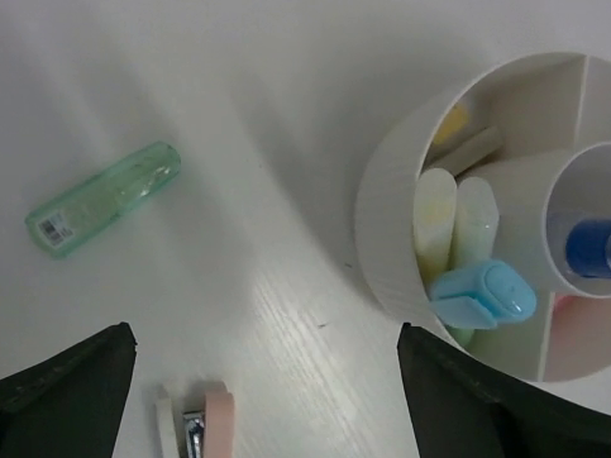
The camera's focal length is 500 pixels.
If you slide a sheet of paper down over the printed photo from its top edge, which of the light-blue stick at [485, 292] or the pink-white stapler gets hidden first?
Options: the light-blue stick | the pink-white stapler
the light-blue stick
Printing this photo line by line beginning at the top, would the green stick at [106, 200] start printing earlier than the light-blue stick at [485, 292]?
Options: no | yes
yes
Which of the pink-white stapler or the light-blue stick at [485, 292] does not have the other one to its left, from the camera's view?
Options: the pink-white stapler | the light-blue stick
the pink-white stapler
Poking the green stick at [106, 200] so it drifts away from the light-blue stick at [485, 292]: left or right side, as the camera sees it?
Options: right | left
right
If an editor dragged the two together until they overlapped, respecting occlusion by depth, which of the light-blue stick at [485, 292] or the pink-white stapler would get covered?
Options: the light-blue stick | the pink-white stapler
the pink-white stapler
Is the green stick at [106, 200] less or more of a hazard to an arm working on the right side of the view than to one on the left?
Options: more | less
less
